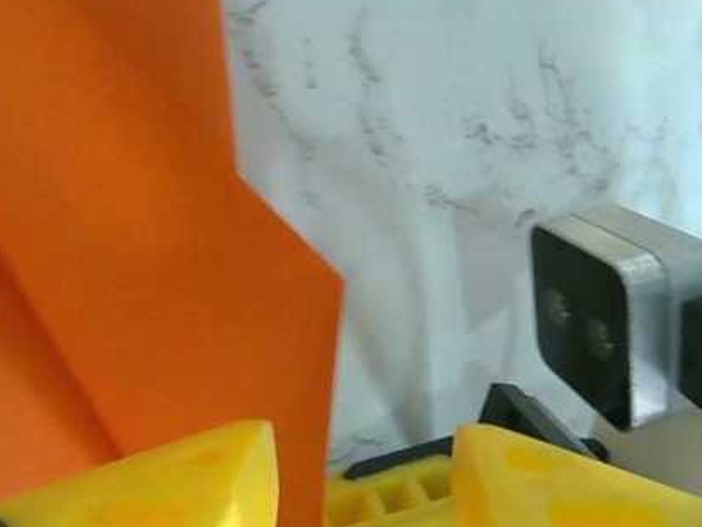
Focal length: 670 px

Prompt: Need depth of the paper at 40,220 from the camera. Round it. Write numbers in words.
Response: Eleven centimetres

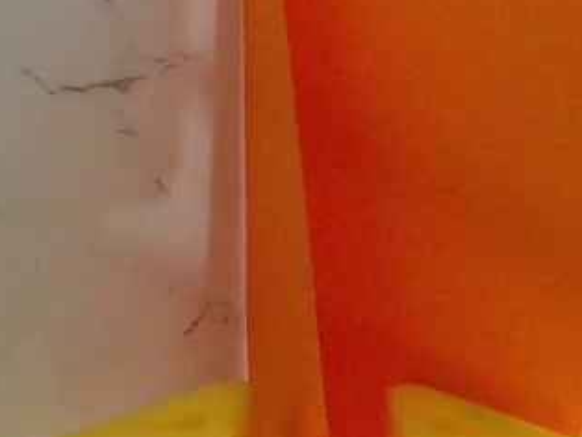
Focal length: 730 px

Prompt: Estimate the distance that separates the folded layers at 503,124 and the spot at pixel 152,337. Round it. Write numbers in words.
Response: Six centimetres

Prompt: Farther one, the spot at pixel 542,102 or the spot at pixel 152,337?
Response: The spot at pixel 152,337

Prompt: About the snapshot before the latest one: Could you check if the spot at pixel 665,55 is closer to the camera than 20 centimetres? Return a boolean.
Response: False

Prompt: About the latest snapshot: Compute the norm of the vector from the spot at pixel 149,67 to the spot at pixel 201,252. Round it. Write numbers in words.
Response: Three centimetres

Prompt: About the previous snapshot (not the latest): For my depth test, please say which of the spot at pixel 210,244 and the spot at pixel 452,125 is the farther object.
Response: The spot at pixel 452,125

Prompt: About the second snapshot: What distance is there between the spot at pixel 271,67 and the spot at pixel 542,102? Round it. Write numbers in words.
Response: Four centimetres

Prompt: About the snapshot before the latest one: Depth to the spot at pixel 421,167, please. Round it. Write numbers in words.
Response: Twenty centimetres

